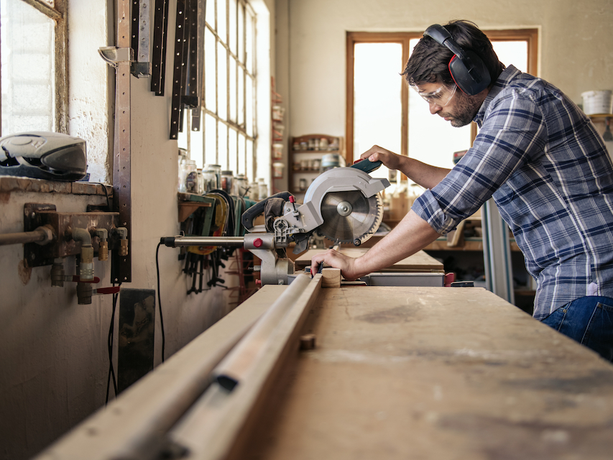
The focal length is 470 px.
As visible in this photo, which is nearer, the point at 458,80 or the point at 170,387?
the point at 170,387

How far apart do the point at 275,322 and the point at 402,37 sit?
523cm

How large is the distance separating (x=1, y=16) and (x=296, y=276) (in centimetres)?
119

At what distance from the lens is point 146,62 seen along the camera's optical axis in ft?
5.63

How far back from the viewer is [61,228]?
1299 mm

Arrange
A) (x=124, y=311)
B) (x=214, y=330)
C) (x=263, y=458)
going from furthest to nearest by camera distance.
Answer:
(x=124, y=311), (x=214, y=330), (x=263, y=458)

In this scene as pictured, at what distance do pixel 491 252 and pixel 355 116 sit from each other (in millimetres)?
3039

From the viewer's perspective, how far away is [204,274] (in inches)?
112

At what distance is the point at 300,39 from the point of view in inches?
212

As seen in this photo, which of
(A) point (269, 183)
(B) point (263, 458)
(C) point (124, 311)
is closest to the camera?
(B) point (263, 458)

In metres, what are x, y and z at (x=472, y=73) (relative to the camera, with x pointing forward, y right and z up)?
(1.21, 0.43, 0.40)

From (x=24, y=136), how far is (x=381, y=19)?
190 inches

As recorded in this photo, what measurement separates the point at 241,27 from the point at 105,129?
301 cm

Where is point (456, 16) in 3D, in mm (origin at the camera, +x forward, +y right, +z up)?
(5190, 1655, 2355)

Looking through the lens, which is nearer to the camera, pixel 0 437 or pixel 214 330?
pixel 214 330

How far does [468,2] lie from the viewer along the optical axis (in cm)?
521

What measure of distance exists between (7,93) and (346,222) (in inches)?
45.0

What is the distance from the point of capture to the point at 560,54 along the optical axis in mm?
5089

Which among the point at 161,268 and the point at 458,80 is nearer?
the point at 458,80

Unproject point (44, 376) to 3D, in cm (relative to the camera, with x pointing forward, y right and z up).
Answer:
(140, -76, -43)

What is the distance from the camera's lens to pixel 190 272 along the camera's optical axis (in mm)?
2572

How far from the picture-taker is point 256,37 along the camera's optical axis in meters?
4.94

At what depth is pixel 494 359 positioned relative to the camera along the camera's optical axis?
74cm
